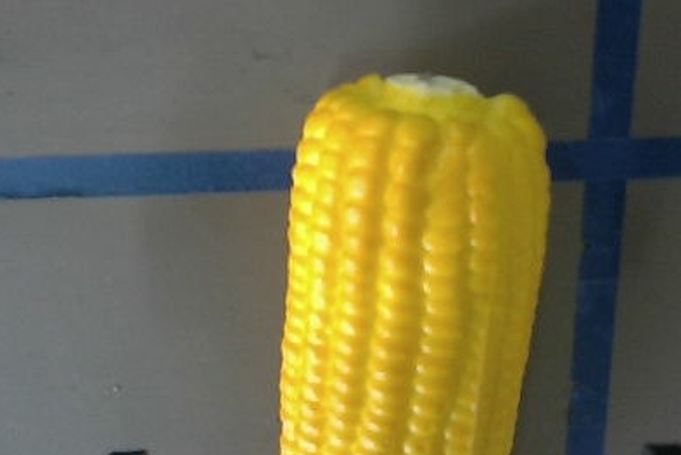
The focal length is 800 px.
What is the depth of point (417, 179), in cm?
14.0
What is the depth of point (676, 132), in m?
0.183
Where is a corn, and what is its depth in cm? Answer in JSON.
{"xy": [419, 194], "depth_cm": 14.0}
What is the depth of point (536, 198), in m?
0.150
